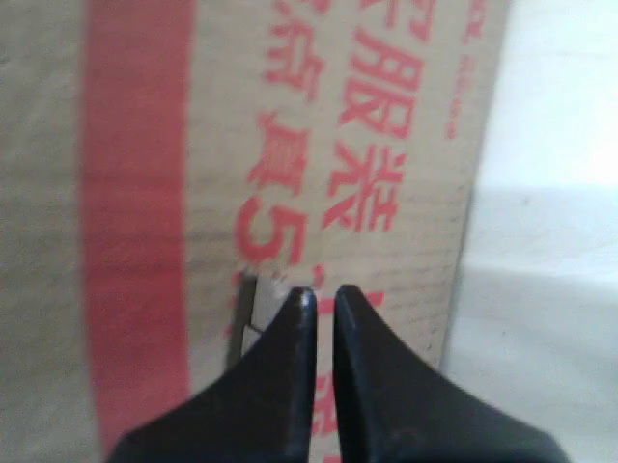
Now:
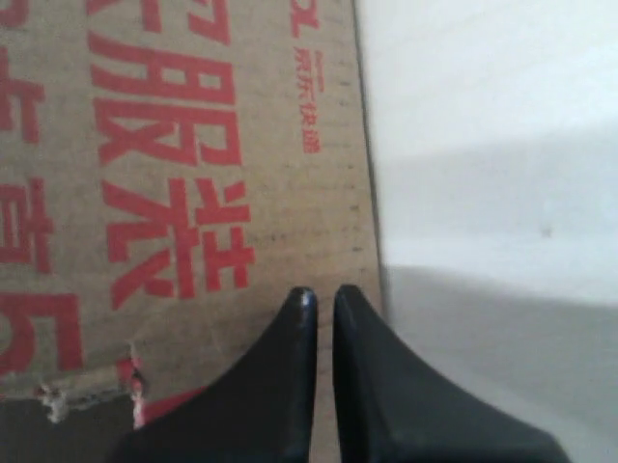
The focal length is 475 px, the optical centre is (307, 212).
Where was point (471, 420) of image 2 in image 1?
on the gripper
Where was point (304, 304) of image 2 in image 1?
on the gripper
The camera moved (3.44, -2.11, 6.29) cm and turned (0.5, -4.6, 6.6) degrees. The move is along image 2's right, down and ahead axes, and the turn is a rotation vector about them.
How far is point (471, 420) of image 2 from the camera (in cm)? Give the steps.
In image 1: it moves with the camera, so can't triangulate
Depth by eye ≈ 6.1 cm
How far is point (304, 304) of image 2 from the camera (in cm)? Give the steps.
In image 1: it moves with the camera, so can't triangulate
Depth by eye ≈ 10.3 cm
